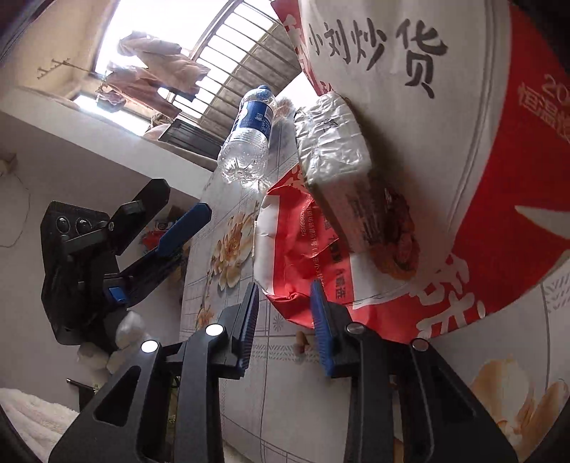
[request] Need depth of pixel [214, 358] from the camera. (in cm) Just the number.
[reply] 6.6
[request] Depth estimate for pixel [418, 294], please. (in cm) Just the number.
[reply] 9.4
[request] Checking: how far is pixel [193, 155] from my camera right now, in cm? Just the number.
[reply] 138.3
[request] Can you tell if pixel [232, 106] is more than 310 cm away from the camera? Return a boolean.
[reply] False
